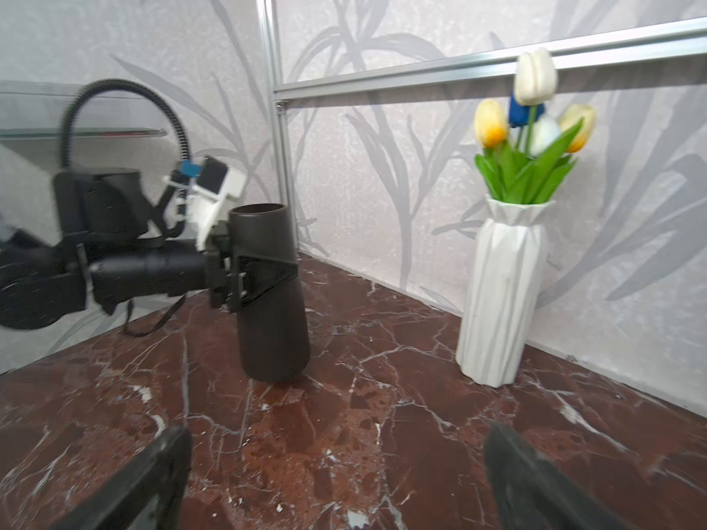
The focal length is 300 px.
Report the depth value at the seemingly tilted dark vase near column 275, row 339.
15.0 inches
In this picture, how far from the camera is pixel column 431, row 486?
12.4 inches
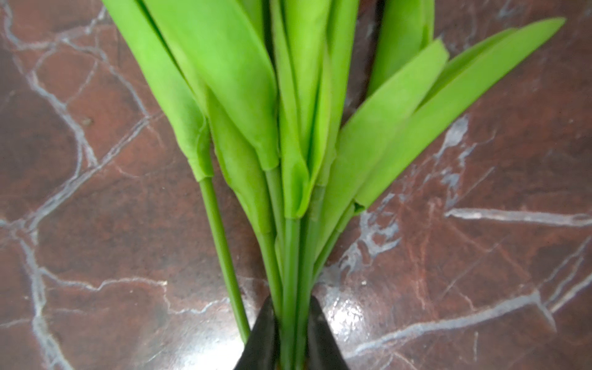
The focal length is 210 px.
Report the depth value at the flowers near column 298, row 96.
2.6 inches
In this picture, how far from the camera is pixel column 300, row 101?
2.6 inches
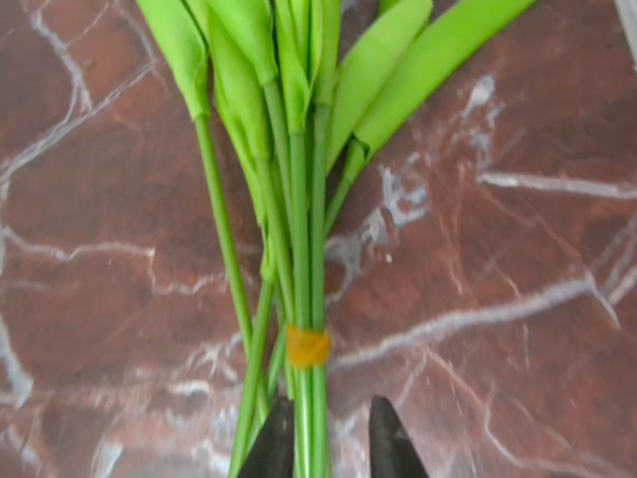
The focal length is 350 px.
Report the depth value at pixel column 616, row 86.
5.4 inches
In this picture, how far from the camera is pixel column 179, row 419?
5.6 inches
